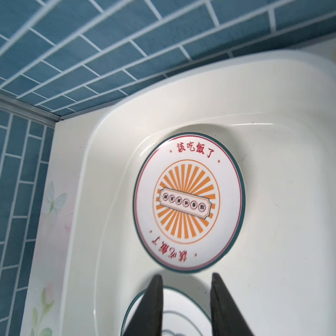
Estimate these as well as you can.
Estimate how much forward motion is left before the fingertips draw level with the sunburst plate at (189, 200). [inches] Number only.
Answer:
7
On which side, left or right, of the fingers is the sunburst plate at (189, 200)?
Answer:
right
